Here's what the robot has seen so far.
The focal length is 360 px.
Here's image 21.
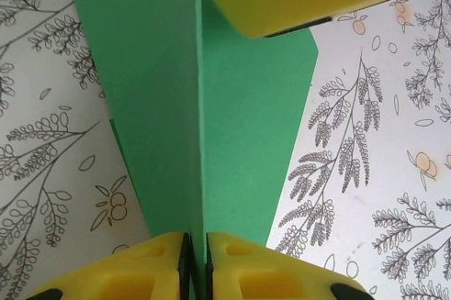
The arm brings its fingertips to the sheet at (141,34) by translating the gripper 2.0 cm to the left, 4.2 cm up and 6.3 cm forward.
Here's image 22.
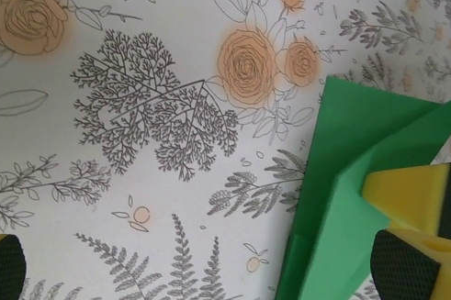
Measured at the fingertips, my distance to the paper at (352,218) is 13.3 cm.
